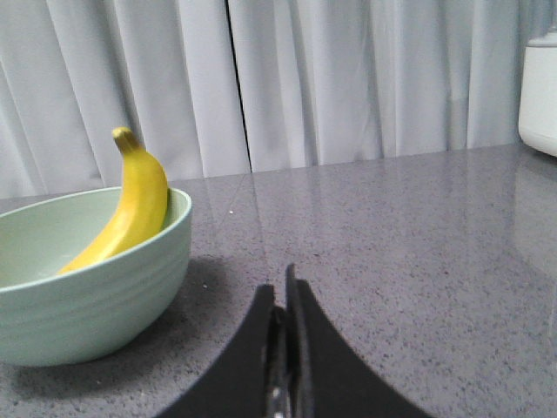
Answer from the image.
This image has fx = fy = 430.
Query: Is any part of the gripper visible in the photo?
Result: Yes, its dark pointed fingers can be seen at the bottom.
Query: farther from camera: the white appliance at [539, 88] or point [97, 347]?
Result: the white appliance at [539, 88]
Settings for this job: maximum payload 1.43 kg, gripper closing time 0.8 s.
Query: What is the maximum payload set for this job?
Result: 1.43 kg
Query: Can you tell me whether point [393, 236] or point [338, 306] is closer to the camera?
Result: point [338, 306]
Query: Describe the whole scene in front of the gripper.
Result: A pale green bowl with a yellow banana in it sits at the left of a shiny, speckled grey-brown countertop. Whitish curtain-like folds hang behind the counter, and part of a rounded white object shows at the right edge. Dark gripper fingers reach in from the bottom.
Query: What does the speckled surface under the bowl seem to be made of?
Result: It seems to be made of stone, such as granite, or a material that looks like it.
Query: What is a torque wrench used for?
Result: It is used to tighten a bolt or nut to a specific torque.
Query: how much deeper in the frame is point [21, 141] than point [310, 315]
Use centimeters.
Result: 69.7 centimetres
